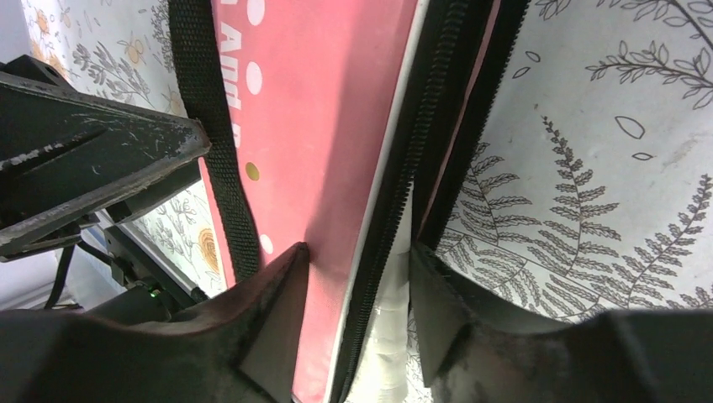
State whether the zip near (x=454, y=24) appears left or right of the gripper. Right
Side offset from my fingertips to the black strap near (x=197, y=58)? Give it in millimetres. Left: 63 mm
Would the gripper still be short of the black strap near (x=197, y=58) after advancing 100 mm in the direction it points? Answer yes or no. No
